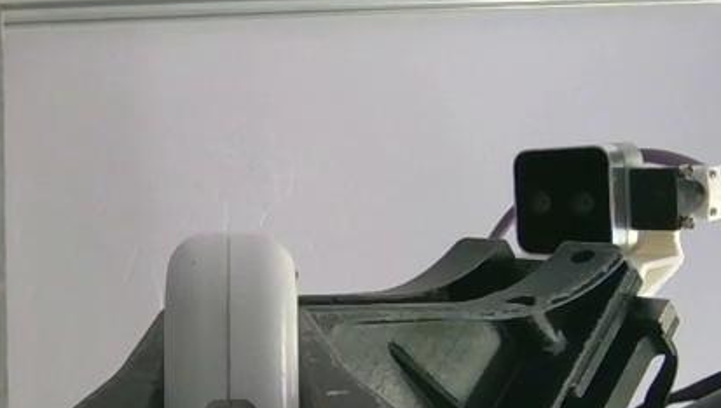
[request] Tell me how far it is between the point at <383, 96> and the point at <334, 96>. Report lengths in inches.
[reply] 2.3 in.
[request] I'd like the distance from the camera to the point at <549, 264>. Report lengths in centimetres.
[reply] 25.6 cm.
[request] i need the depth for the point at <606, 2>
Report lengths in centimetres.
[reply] 101.9 cm.
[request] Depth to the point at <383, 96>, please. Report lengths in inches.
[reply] 36.7 in.
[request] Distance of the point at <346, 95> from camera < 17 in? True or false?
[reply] False.
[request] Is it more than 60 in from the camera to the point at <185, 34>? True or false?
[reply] False.
